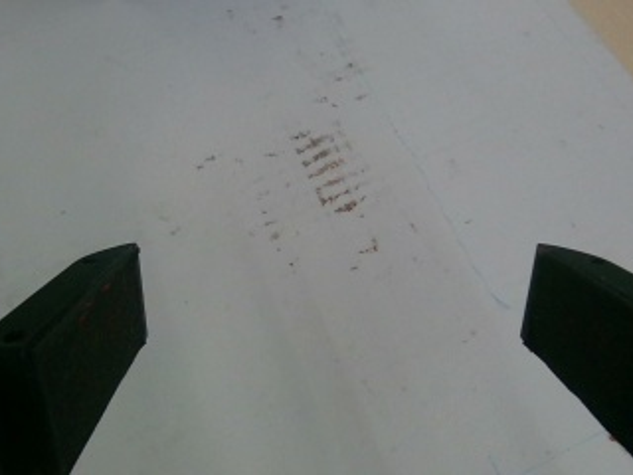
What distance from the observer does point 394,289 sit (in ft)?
0.94

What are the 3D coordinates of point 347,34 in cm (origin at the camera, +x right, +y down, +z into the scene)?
(2.5, -16.9, 35.9)

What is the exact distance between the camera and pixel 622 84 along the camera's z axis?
361 millimetres

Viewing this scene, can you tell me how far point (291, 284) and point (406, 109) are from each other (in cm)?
16.4

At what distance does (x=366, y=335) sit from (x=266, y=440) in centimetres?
8.7

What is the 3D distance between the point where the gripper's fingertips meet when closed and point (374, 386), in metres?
0.18

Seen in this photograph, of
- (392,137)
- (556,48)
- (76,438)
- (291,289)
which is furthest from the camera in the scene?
(556,48)

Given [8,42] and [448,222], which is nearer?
[448,222]

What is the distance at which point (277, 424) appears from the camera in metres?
0.25

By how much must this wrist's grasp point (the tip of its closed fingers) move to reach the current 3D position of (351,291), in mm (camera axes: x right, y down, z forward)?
(20, 29, 171)

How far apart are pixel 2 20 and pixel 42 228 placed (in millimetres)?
200

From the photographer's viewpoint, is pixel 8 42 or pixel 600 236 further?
pixel 8 42

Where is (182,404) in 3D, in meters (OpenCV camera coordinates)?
(-0.080, 0.100, 0.253)

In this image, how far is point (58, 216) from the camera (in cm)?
28.8

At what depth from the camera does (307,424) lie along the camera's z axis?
10.01 inches

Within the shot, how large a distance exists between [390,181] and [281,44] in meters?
0.15

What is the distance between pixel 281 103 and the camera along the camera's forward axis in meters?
0.33

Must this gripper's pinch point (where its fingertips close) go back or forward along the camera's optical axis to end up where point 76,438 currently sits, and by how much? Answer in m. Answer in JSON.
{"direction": "back", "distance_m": 0.049}

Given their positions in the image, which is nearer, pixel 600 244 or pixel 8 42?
pixel 600 244

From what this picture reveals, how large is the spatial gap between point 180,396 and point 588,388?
0.23m

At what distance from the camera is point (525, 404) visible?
0.879ft

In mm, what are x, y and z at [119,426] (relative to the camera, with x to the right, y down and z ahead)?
(-116, 112, 246)

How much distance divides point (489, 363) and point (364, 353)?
78 millimetres

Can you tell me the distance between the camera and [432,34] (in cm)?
36.5

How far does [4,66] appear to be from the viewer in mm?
328

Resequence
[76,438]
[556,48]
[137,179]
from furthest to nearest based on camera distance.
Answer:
1. [556,48]
2. [137,179]
3. [76,438]

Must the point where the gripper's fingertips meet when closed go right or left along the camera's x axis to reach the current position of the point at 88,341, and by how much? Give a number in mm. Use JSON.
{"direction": "left", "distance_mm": 39}
